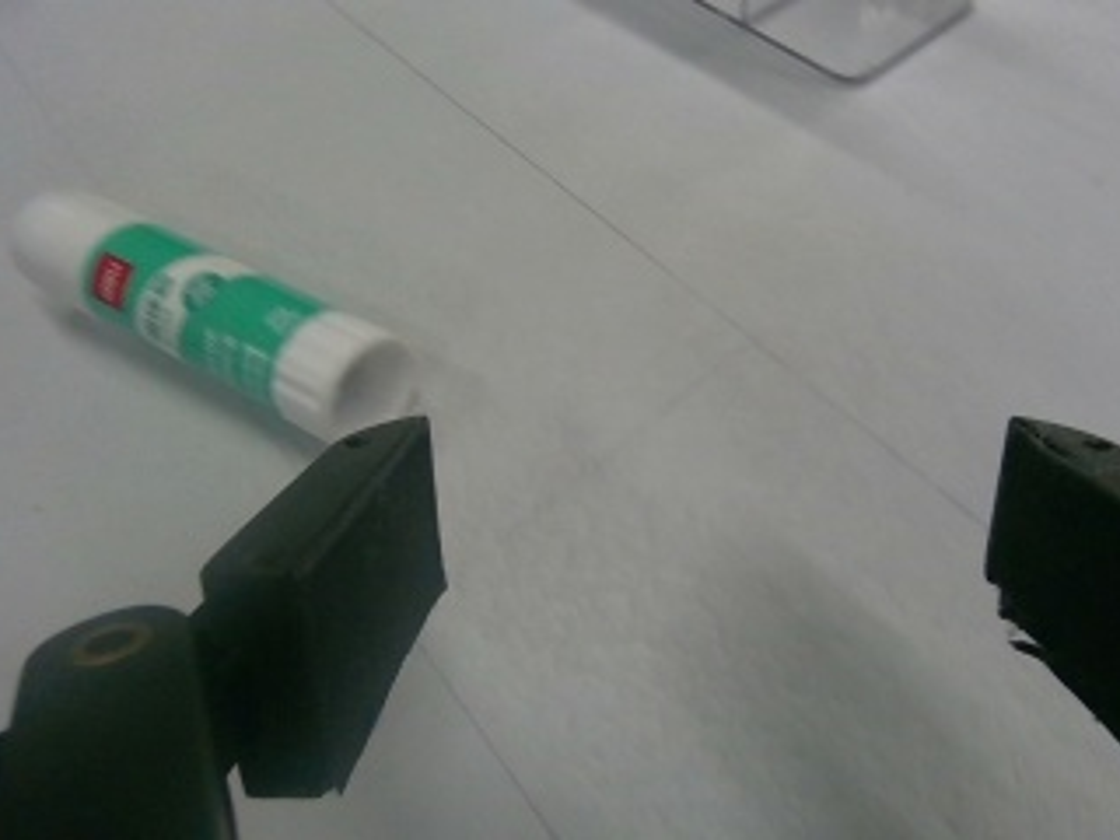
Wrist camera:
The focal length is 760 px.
Relative to the camera, the glue stick sits at a depth of 14.4 centimetres.
The true width of the glue stick is 2.3 centimetres.
A ruler laid along the glue stick would read about 9.8 centimetres.
